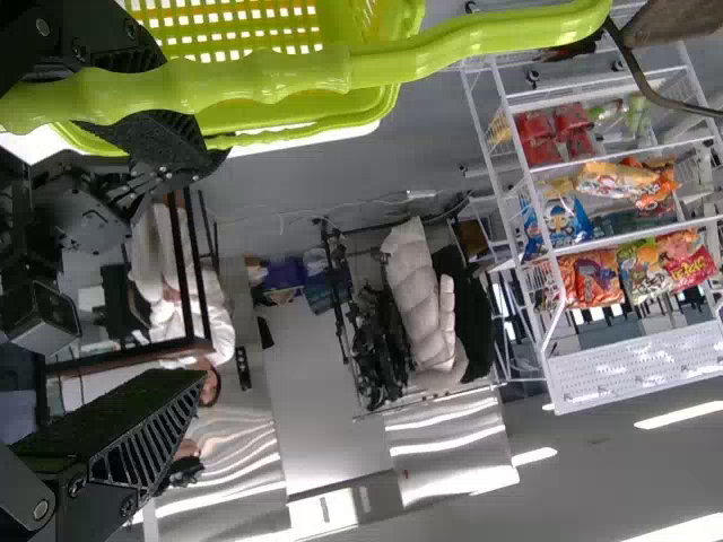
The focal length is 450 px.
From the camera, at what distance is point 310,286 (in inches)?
168.29

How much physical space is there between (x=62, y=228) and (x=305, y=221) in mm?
3062

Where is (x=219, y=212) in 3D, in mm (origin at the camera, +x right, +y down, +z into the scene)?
(-942, -361, 2964)

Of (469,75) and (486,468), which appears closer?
(469,75)

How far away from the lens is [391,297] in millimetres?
3526

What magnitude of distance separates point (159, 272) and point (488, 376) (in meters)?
2.70

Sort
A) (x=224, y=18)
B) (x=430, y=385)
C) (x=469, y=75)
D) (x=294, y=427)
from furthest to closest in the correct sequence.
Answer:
1. (x=294, y=427)
2. (x=430, y=385)
3. (x=469, y=75)
4. (x=224, y=18)

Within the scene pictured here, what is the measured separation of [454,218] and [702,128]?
6.080 ft

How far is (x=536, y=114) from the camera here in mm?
1627

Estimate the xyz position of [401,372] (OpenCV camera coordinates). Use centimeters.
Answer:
(31.4, 81.0, 340.8)

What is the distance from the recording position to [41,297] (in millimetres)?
343

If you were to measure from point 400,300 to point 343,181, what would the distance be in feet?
3.54

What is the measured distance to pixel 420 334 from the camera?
342.0cm

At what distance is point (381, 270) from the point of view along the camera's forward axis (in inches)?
144.50

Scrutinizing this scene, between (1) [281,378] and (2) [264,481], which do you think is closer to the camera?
(2) [264,481]

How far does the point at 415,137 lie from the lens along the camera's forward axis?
8.255 feet

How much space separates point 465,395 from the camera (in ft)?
12.30

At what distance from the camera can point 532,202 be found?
141.9 cm

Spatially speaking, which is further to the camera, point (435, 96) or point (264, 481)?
point (264, 481)

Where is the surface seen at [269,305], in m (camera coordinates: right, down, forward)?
(-1.005, 0.428, 4.900)

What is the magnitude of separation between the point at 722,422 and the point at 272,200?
5.43m

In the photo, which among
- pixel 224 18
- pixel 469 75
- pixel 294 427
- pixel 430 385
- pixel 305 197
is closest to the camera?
pixel 224 18

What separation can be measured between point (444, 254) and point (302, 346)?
2.13 metres
